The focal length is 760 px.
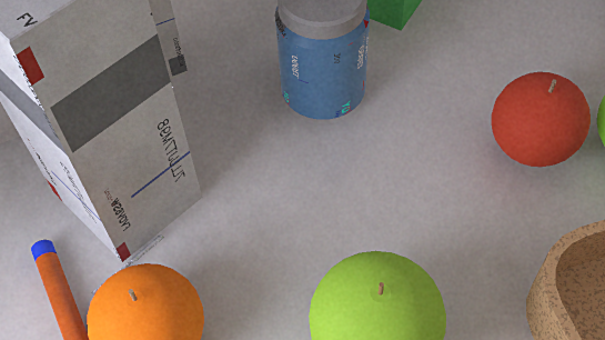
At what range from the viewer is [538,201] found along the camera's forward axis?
0.502 meters

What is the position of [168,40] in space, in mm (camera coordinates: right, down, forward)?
(-94, -90, 538)

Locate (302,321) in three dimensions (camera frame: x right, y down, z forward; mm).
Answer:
(0, 92, 461)

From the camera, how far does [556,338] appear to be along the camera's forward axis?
1.367ft

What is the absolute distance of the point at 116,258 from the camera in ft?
1.604

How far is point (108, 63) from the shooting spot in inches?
14.53

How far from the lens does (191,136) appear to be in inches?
21.29

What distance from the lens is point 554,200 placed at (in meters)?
0.502

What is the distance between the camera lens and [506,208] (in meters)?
0.500

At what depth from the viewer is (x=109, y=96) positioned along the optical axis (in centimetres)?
38.3

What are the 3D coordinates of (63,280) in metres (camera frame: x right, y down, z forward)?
(-0.147, 0.068, 0.469)

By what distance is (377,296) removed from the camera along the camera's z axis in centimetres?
39.3
